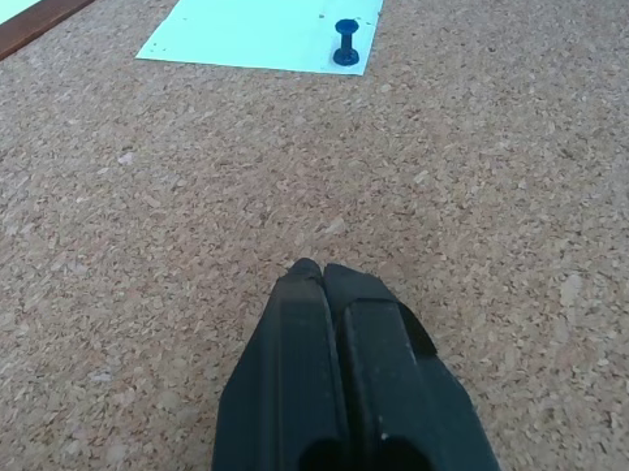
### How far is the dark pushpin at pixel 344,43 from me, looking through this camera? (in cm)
I'd say 15.5 centimetres.

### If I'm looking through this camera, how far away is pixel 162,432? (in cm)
Depth: 9.1 centimetres.

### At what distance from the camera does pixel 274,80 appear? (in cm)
Close to 15.5 centimetres.

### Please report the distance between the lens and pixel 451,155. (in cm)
13.1 centimetres or so.

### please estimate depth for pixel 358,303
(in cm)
Roughly 8.1 centimetres.

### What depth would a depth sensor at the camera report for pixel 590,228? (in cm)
It's 11.5 centimetres away.

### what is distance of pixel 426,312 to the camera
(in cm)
Depth: 10.4 centimetres.

